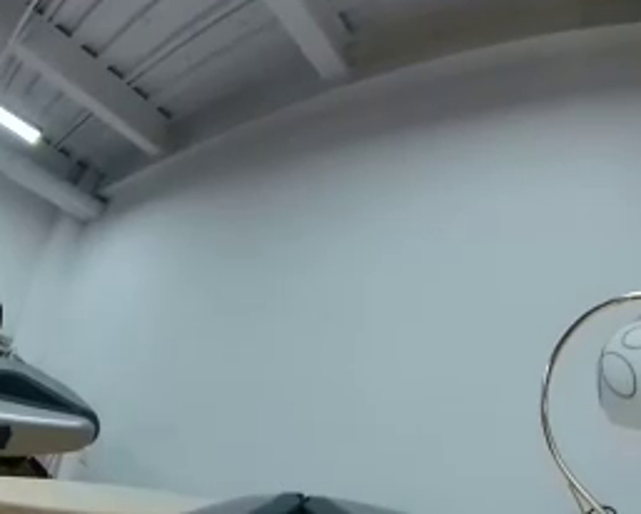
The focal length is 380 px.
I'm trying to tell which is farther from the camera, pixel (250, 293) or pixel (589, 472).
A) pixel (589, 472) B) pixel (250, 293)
B
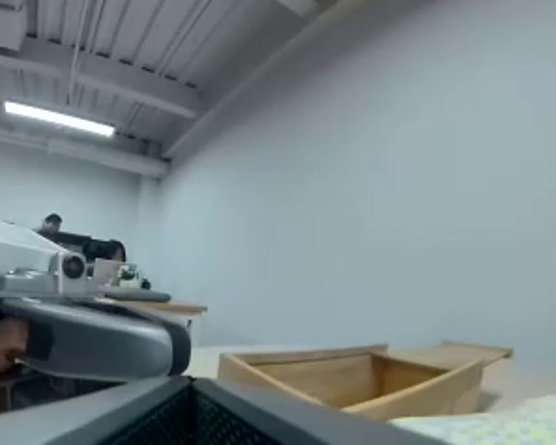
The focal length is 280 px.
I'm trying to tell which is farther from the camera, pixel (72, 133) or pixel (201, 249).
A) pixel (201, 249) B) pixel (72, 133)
B
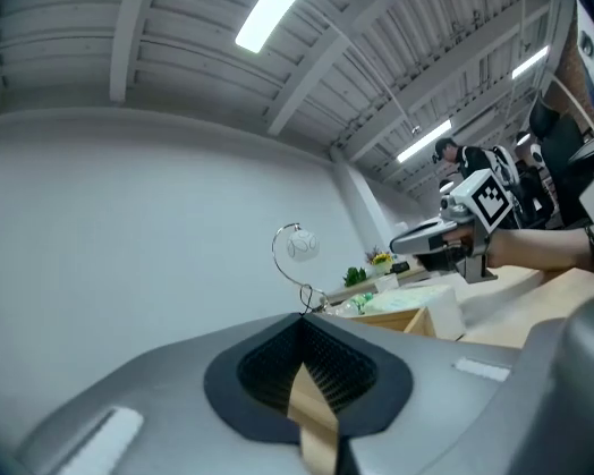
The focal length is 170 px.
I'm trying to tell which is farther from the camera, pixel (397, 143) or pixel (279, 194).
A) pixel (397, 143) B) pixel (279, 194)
A
